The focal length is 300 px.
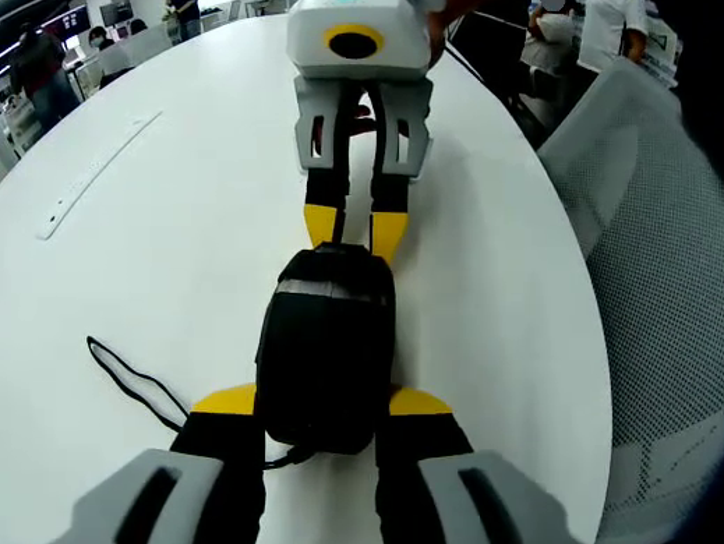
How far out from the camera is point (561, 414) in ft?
0.467

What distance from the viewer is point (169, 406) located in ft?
0.438

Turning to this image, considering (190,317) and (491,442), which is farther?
(190,317)

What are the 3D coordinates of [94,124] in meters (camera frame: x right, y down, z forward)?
(-0.569, -0.310, 0.372)

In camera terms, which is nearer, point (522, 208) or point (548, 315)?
point (548, 315)

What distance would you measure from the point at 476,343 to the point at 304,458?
0.119 metres

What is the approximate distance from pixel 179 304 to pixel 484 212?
25.1 cm

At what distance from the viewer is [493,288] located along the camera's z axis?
195 mm

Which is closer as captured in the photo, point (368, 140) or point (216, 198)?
point (216, 198)

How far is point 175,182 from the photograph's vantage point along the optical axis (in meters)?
0.246

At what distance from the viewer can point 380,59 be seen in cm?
11.6

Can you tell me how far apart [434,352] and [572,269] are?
15.2cm

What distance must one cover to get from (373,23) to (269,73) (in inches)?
18.42

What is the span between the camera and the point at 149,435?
12.0cm

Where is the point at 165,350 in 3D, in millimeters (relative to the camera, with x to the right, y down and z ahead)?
(-123, 53, 153)

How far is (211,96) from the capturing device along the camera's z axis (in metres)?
0.378

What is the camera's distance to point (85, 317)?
0.508 feet
